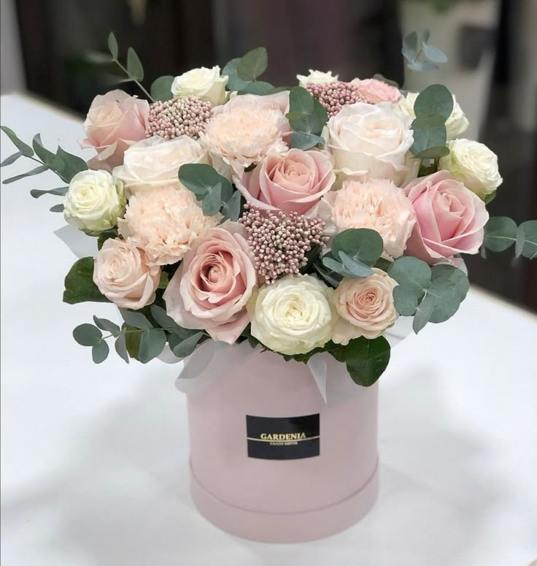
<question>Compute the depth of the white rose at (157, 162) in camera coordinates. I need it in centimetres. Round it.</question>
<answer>111 cm</answer>
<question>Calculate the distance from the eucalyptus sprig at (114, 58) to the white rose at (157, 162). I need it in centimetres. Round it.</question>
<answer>18 cm</answer>
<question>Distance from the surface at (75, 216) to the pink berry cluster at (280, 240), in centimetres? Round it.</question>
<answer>18 cm</answer>
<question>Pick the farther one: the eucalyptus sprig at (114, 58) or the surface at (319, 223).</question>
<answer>the eucalyptus sprig at (114, 58)</answer>
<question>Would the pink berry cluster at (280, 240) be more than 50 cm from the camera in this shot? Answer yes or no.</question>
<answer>yes</answer>
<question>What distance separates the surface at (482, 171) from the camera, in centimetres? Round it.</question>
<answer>112 cm</answer>
